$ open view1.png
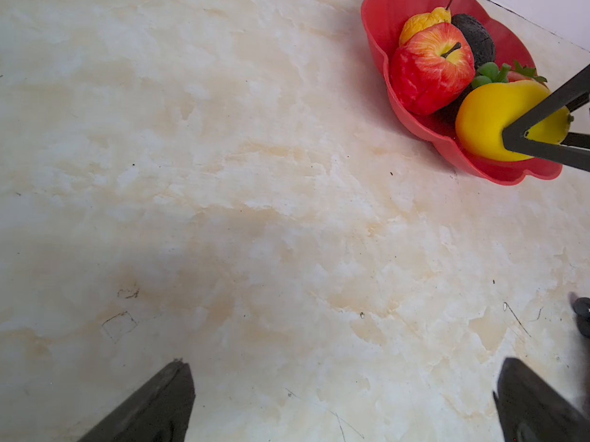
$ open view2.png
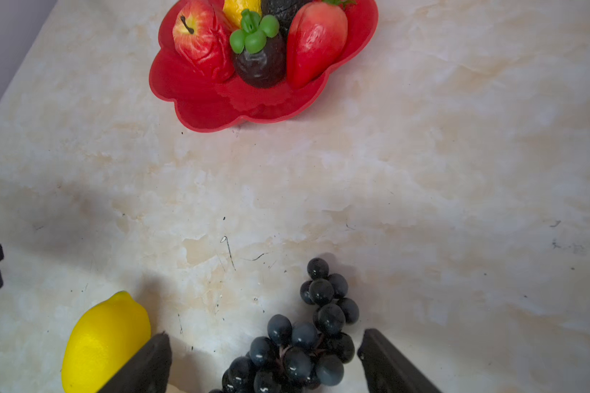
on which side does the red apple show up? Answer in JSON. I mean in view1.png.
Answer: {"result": "right"}
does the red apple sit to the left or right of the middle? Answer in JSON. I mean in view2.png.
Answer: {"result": "left"}
